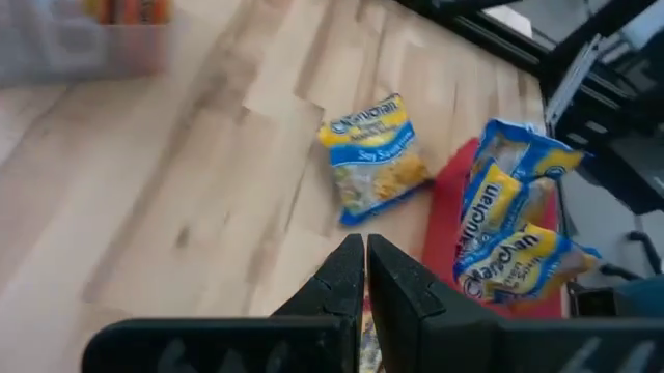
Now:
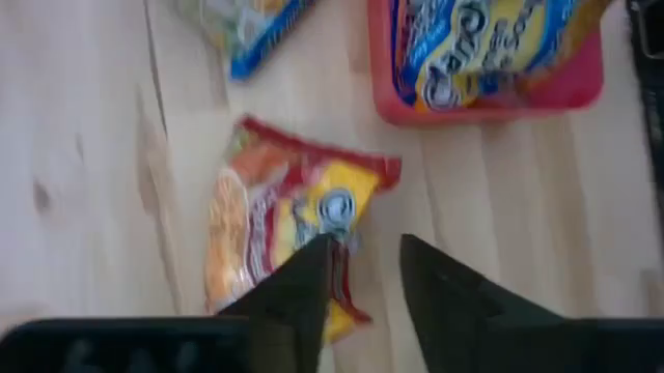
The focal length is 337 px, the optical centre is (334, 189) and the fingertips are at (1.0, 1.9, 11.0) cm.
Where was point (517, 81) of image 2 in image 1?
[514, 301]
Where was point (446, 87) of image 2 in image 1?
[477, 287]
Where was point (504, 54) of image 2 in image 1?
[516, 281]
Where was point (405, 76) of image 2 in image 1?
[454, 268]
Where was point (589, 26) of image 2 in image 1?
[558, 286]
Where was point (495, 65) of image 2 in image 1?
[511, 285]
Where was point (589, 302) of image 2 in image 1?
out of view
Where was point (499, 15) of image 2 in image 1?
[518, 259]
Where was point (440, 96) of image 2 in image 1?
[472, 291]
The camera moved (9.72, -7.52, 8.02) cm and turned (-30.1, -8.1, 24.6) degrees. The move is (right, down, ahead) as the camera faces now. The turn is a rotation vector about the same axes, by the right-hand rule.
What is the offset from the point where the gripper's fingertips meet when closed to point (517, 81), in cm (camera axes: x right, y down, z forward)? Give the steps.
In image 1: (514, 301)
Lens distortion: small
Corrected for the turn = (514, 301) rotated by (30.1, 8.1, -24.6) degrees = (581, 18)
Shift in x = 581 − 517 = 64 px
Pixels from centre = 581 − 334 = 247 px
Depth = (focal length × move right − pixels from centre × move ahead) / shift = (337 × 9.72 − 247 × 8.02) / 64 = (3275.64 − 1980.94) / 64 = 1294.7 / 64 = 20.2 cm
Right of the camera = (x − centre x) × depth / focal length = (517 − 334) × 20.2 / 337 = 11.0 cm
Down from the camera = (y − centre y) × depth / focal length = (81 − 189) × 20.2 / 337 = -6.5 cm
From the fingertips = (right, down, depth) − fingertips = (11.0, -6.5, 20.2) − (1.0, 1.9, 11.0) = (10.0, -8.4, 9.2) cm
If I closed now, would that point be between the fingertips? no
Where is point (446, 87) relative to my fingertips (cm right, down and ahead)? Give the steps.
In image 1: (477, 287)
Lens distortion: small
Corrected for the turn = (477, 287) rotated by (30.1, 8.1, -24.6) degrees = (535, 22)
Shift in x = 535 − 446 = 89 px
Pixels from centre = 535 − 334 = 201 px
Depth = (focal length × move right − pixels from centre × move ahead) / shift = (337 × 9.72 − 201 × 8.02) / 89 = (3275.64 − 1612.02) / 89 = 1663.62 / 89 = 18.7 cm
Right of the camera = (x − centre x) × depth / focal length = (446 − 334) × 18.7 / 337 = 6.2 cm
Down from the camera = (y − centre y) × depth / focal length = (87 − 189) × 18.7 / 337 = -5.7 cm
From the fingertips = (right, down, depth) − fingertips = (6.2, -5.7, 18.7) − (1.0, 1.9, 11.0) = (5.2, -7.6, 7.7) cm
If I closed now, would that point be between the fingertips? no
